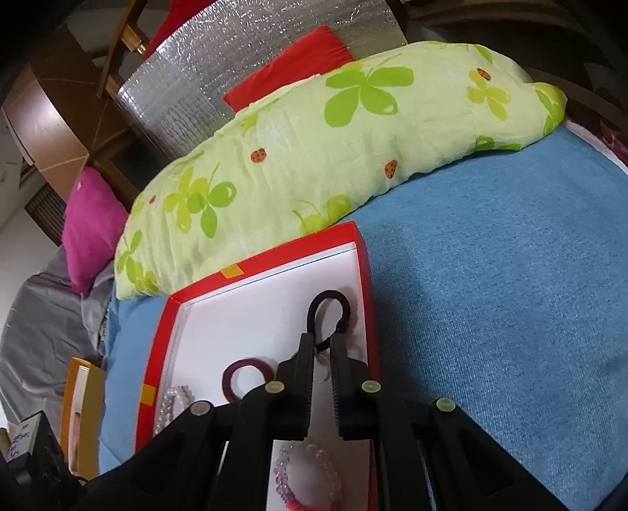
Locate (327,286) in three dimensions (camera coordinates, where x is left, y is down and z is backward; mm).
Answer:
(-7, 7, -191)

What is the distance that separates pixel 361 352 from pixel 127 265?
0.418m

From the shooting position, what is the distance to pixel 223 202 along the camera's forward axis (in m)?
0.261

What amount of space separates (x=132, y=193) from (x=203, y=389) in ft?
2.782

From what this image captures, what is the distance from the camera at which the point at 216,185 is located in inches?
10.31

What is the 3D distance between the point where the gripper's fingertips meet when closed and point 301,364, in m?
0.034

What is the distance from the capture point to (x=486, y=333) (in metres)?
0.117

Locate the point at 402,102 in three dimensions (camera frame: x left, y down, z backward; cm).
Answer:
(-7.6, -15.9, -16.8)

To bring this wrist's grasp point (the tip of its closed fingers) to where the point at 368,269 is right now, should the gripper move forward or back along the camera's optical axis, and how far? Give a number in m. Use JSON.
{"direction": "forward", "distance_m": 0.050}

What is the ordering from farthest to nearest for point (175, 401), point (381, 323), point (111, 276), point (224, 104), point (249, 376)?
1. point (224, 104)
2. point (111, 276)
3. point (175, 401)
4. point (249, 376)
5. point (381, 323)

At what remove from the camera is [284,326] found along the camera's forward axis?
0.623 feet

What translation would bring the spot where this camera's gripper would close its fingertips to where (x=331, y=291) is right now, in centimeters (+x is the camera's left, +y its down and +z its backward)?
(-0.8, -2.6, -4.8)

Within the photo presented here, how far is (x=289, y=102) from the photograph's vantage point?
0.730ft

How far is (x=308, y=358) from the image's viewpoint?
3.94 inches

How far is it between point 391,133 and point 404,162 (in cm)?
3.1

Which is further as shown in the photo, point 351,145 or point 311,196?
point 311,196

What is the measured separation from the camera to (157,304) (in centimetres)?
38.3

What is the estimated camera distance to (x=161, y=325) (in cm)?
26.0

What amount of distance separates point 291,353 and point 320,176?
0.527 ft

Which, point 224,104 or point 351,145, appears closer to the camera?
point 351,145

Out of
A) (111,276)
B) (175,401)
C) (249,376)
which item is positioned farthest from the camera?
(111,276)

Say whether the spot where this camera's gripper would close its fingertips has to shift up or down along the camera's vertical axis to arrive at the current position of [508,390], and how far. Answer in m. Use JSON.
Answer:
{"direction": "down", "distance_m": 0.027}

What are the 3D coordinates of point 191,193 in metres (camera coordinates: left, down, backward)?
(0.173, -0.113, -0.282)

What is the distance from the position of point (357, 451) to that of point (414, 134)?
24.6cm

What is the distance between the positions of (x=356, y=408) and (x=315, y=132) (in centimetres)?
22.7

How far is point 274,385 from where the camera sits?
3.16 inches

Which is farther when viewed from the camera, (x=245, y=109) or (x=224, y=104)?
(x=224, y=104)
